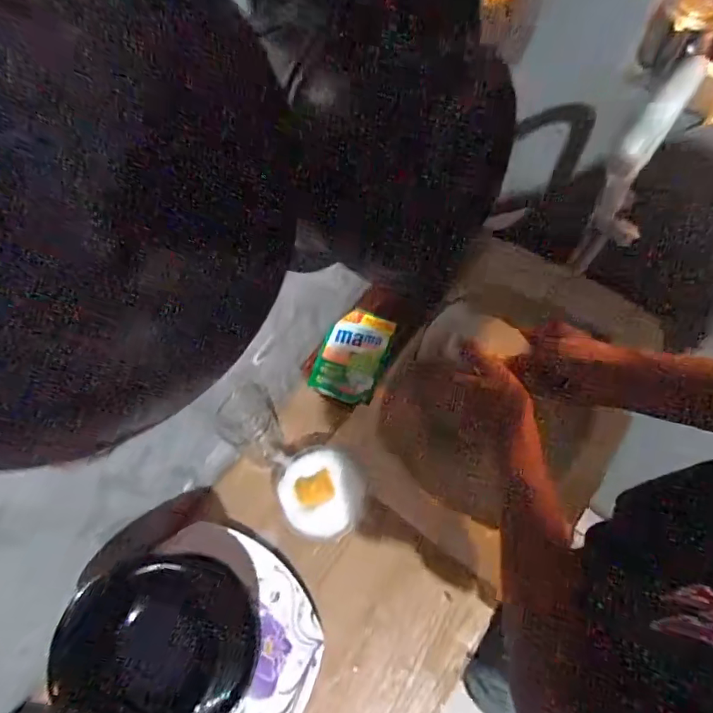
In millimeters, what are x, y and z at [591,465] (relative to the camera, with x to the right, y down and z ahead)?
(317, 147, 669)

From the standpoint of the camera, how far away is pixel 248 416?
665 mm

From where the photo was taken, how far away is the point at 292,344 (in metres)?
0.674

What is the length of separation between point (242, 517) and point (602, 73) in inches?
33.22

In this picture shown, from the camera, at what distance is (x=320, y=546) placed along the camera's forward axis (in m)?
0.667

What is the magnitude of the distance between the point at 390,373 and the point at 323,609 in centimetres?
32.8

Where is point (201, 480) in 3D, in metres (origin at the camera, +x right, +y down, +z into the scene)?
(-0.202, 0.162, 0.650)

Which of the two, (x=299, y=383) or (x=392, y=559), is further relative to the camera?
(x=299, y=383)

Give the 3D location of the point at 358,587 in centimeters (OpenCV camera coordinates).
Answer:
(0.2, 30.0, 64.6)

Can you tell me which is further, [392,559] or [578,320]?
[578,320]

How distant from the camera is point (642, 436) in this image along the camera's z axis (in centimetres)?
65.8

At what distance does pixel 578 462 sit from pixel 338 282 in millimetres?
407

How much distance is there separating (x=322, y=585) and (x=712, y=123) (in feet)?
2.433

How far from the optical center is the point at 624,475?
0.660 meters

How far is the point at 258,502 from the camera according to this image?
2.251ft

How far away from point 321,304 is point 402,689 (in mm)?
476

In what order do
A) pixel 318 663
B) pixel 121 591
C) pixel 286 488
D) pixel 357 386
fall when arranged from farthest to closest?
pixel 357 386, pixel 286 488, pixel 318 663, pixel 121 591

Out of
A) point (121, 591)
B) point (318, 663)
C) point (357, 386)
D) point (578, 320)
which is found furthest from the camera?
point (578, 320)

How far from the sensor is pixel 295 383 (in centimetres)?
74.0

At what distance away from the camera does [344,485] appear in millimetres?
644

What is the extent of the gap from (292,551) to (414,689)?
21.5cm

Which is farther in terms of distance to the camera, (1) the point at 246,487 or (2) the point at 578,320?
(2) the point at 578,320

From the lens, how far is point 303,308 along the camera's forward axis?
657 millimetres
